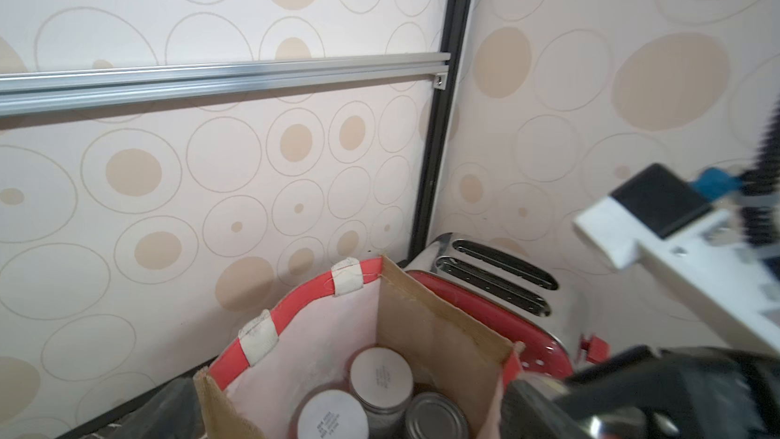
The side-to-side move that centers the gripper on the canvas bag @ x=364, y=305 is 2cm to the right.
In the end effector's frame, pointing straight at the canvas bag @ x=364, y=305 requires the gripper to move down.
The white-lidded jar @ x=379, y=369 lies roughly 36cm from the fingertips.
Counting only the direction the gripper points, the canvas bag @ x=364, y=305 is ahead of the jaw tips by 27cm.
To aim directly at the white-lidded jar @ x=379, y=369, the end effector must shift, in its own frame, down.
